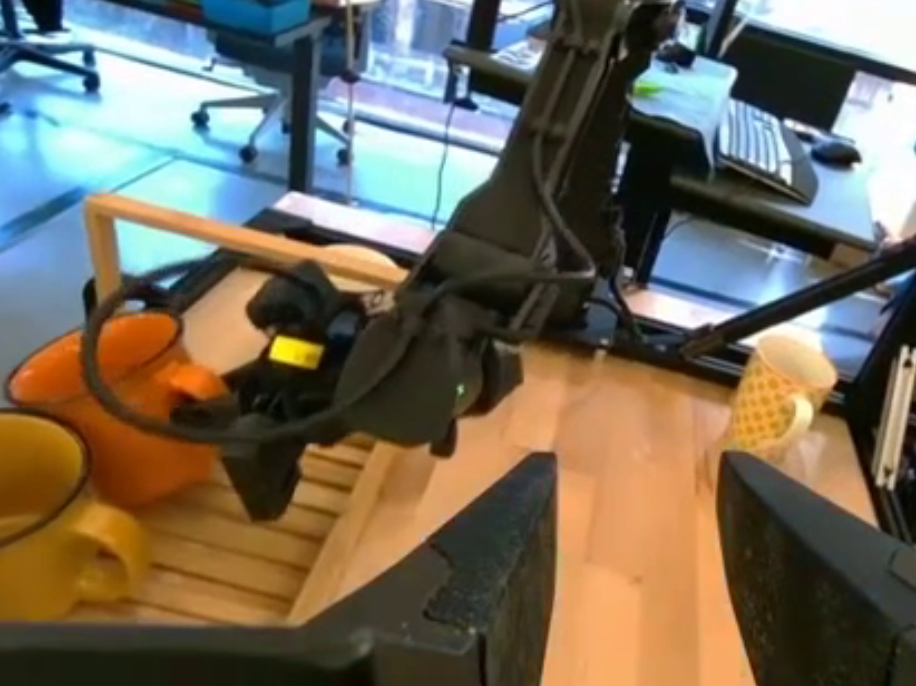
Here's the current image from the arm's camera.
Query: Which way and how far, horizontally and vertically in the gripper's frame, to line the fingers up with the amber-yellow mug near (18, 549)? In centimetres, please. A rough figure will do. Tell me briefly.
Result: You'd move 30 centimetres to the left and 17 centimetres down.
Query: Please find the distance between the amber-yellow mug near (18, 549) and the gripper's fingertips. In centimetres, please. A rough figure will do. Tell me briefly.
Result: About 41 centimetres from the amber-yellow mug near (18, 549).
